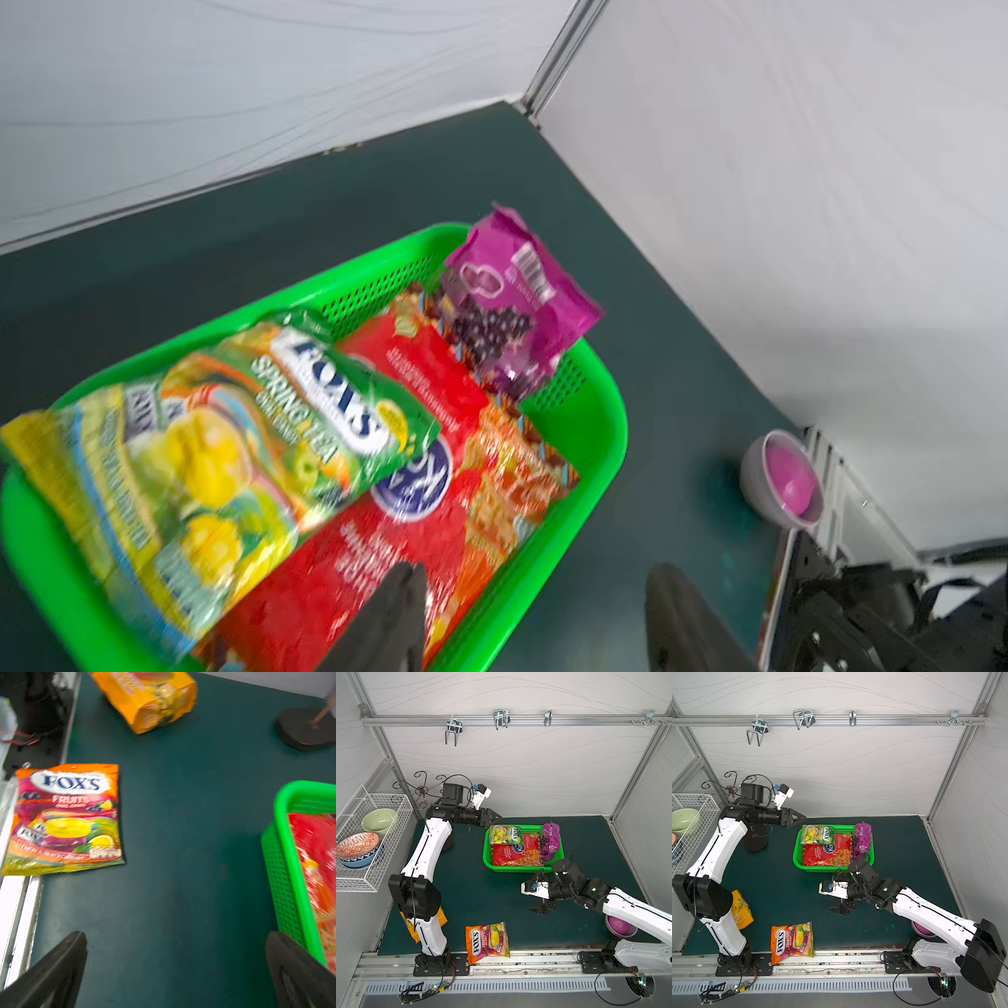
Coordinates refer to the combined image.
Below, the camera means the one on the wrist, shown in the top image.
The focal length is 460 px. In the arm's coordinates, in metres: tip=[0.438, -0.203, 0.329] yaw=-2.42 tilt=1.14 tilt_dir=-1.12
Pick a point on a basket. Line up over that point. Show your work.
Basket: at (608, 423)
Spot straight below the gripper: (307, 642)
Error right in the picture: about 0.209 m
Error up in the picture: about 0.166 m
Picture right, in the arm's axes = (cos(yaw), sin(yaw)) = (cos(-2.42), sin(-2.42)) = (-0.751, -0.661)
Picture up, in the arm's axes = (-sin(yaw), cos(yaw)) = (0.661, -0.751)
Move = error right * picture right + error up * picture up = 0.209 * (-0.751, -0.661) + 0.166 * (0.661, -0.751) = (-0.047, -0.263) m
Target = tip + move = (0.438, -0.203) + (-0.047, -0.263) = (0.391, -0.466) m
Length of the move = sqrt((-0.047)^2 + (-0.263)^2) = 0.267 m
Lined up before moving (within 0.02 m)? 0.267 >= 0.02, so no
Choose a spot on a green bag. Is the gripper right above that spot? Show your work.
Green bag: at (230, 458)
Spot straight below the gripper: (307, 642)
Error right in the picture: about -0.073 m
Error up in the picture: about 0.070 m
Picture right, in the arm's axes = (cos(yaw), sin(yaw)) = (cos(-2.42), sin(-2.42)) = (-0.751, -0.661)
Picture up, in the arm's axes = (-sin(yaw), cos(yaw)) = (0.661, -0.751)
Move = error right * picture right + error up * picture up = -0.073 * (-0.751, -0.661) + 0.070 * (0.661, -0.751) = (0.101, -0.004) m
Target = tip + move = (0.438, -0.203) + (0.101, -0.004) = (0.539, -0.207) m
Length of the move = sqrt(0.101^2 + (-0.004)^2) = 0.101 m
Lined up (within 0.02 m)? 0.101 >= 0.02, so no
